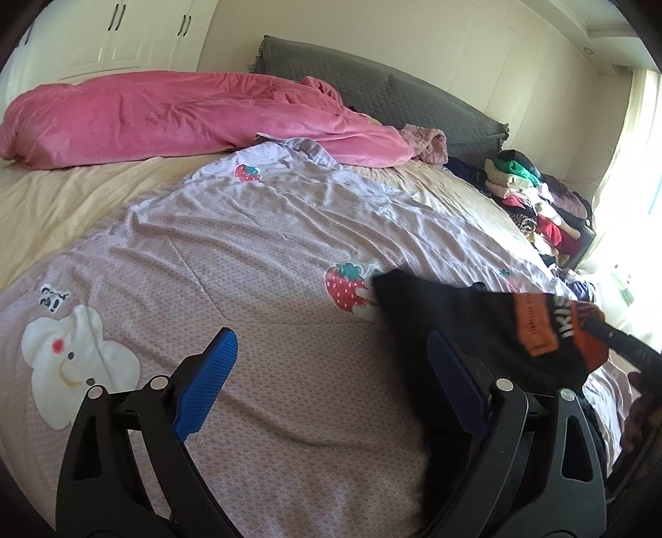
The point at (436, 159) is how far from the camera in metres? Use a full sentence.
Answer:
The point at (436, 159) lies at roughly 1.461 m from the camera.
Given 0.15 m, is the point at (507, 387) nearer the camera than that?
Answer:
Yes
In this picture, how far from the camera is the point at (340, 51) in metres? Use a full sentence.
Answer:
Relative to the camera, the point at (340, 51) sits at a depth of 1.575 m.
